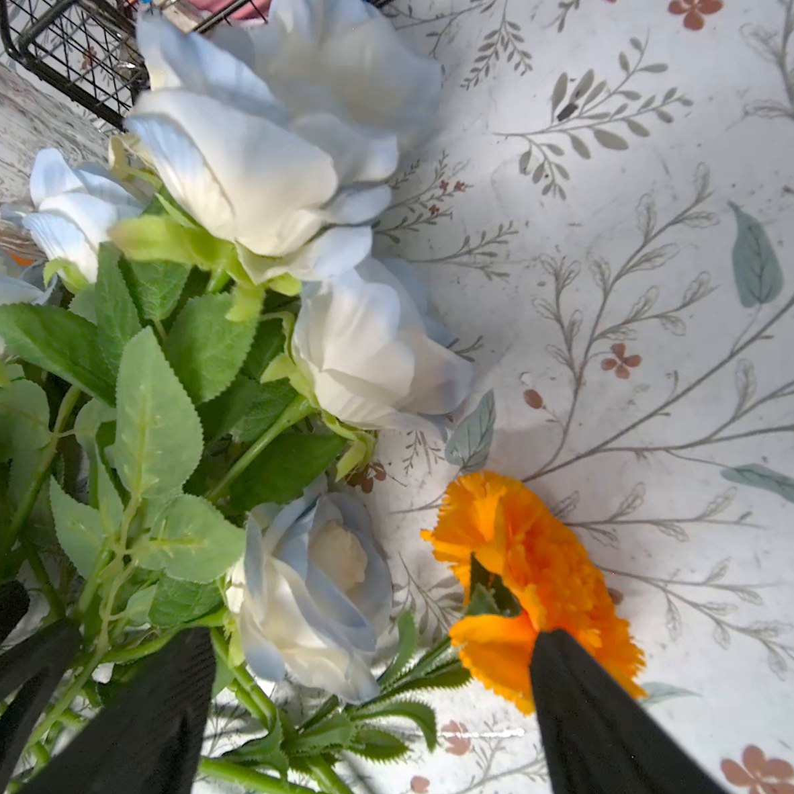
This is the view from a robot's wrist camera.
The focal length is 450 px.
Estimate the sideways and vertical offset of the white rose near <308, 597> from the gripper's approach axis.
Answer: Left by 2.3 cm and down by 3.4 cm.
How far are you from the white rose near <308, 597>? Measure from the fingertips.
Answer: Roughly 5.9 cm.
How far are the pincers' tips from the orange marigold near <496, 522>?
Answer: Roughly 6.3 cm.
